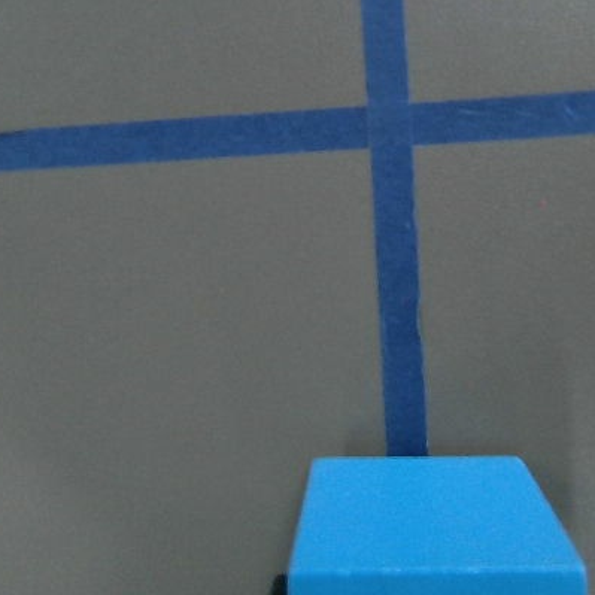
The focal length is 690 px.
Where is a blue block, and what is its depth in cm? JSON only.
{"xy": [439, 524], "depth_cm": 12.1}
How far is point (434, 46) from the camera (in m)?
0.164
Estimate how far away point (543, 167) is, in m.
0.163
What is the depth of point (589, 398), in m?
0.163
